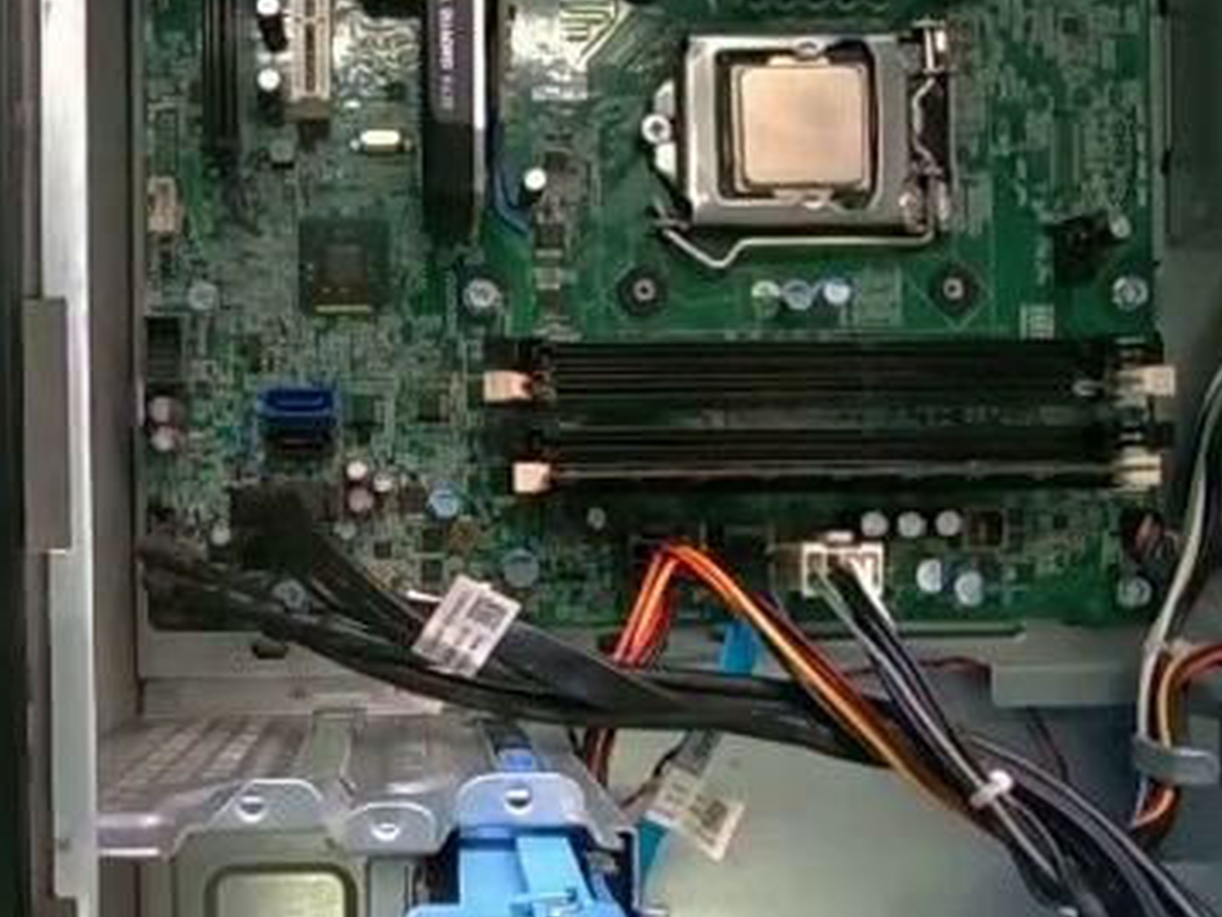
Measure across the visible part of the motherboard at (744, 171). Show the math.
Actual span ≈ 24.5 cm
Edges: (142, 171), (1151, 171)
Span in pixels = 1151 - 142 = 1009 px
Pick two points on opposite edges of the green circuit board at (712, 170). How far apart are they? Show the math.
Actual span ≈ 24.5 cm
Edges: (142, 170), (1151, 170)
Span in pixels = 1151 - 142 = 1009 px
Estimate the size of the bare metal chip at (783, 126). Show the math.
Actual span ≈ 3.2 cm
Edges: (736, 128), (870, 123)
Span in pixels = sqrt((870 - 736)^2 + (128 - 123)^2) = 134 px
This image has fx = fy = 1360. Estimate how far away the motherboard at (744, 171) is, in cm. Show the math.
Distance = focal length * actual span / span in pixels = 1360 * 24.5 / 1009 = 33.0 cm
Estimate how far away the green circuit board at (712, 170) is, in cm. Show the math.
Distance = focal length * actual span / span in pixels = 1360 * 24.5 / 1009 = 33.0 cm
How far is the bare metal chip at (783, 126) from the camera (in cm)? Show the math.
Distance = focal length * actual span / span in pixels = 1360 * 3.2 / 134 = 32.5 cm
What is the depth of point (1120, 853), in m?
0.262
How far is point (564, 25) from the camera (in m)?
0.326
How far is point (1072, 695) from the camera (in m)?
0.334
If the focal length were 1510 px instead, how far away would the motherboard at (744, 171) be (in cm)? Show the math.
Distance = focal length * actual span / span in pixels = 1510 * 24.5 / 1009 = 36.7 cm
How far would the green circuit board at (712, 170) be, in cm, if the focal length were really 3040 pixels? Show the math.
Distance = focal length * actual span / span in pixels = 3040 * 24.5 / 1009 = 73.8 cm
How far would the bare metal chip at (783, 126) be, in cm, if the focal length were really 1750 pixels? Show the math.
Distance = focal length * actual span / span in pixels = 1750 * 3.2 / 134 = 41.8 cm
